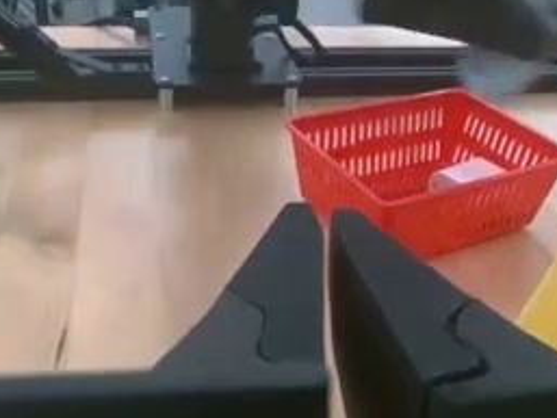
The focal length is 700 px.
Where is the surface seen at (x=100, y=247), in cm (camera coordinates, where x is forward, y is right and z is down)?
(42.5, -10.5, 2.2)

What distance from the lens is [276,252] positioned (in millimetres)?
88

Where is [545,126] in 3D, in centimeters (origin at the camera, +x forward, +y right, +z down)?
(61.6, 23.3, -7.2)

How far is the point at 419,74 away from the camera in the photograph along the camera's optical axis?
648mm

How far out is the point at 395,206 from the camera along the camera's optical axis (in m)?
0.376

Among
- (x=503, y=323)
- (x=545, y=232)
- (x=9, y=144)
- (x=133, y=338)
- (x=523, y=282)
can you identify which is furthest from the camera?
(x=9, y=144)

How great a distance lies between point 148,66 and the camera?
1.999 ft

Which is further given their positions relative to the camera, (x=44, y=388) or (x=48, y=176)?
(x=48, y=176)

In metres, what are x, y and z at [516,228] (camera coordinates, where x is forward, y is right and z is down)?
(0.453, 0.151, 0.012)

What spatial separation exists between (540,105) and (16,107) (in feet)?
1.524

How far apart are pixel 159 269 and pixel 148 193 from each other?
0.083 meters

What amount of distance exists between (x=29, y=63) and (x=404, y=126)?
31.1 cm

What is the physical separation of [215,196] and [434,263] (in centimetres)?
15.0

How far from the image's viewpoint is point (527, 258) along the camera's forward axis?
1.443ft

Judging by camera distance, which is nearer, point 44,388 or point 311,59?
point 44,388

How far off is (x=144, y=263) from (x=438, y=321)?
35.5cm

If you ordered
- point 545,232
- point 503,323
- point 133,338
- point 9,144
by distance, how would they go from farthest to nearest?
1. point 9,144
2. point 545,232
3. point 133,338
4. point 503,323

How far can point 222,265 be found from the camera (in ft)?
1.373

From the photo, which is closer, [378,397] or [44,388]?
[44,388]

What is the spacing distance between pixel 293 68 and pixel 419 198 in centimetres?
26.6

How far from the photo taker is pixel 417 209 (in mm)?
387

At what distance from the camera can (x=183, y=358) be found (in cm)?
6.4

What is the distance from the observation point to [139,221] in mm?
450
